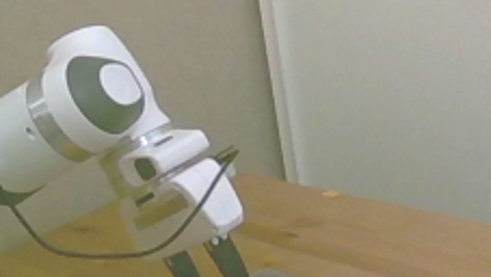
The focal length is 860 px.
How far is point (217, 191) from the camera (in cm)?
83.7
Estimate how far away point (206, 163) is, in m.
0.850
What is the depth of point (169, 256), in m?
0.939
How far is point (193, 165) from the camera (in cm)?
84.6
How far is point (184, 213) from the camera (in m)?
0.860
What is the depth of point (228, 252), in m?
0.864
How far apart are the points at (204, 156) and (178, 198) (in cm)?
4.9
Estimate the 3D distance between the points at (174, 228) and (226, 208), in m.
0.087
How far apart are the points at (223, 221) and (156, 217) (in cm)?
11.9
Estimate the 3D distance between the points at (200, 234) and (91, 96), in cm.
18.0
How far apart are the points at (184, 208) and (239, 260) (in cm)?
7.7
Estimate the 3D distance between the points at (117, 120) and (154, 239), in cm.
18.9
